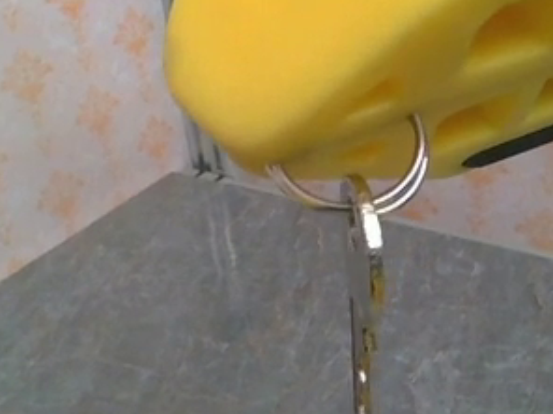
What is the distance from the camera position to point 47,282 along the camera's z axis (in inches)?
26.71

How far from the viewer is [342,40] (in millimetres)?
60

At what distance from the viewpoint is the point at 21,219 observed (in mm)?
720

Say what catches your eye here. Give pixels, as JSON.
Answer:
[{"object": "key ring", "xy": [314, 200]}]

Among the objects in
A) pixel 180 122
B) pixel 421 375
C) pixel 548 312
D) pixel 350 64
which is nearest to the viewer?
pixel 350 64

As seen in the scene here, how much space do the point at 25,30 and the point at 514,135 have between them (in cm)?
66.8

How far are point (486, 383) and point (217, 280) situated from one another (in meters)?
0.252

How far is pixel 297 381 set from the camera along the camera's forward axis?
0.528m

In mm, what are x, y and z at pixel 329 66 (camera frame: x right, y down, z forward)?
(4, -12, 61)

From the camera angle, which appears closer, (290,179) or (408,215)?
(290,179)

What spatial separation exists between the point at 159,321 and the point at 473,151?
54.5 centimetres

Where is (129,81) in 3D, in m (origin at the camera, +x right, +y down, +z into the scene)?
(-0.158, -0.137, 0.804)

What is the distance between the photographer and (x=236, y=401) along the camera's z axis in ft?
1.701

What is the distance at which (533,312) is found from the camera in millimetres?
566

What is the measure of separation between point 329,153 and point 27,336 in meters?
0.589

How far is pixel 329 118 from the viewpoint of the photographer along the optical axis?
6.4 cm

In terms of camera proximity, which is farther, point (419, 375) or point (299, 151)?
point (419, 375)

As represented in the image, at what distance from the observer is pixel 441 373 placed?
519mm
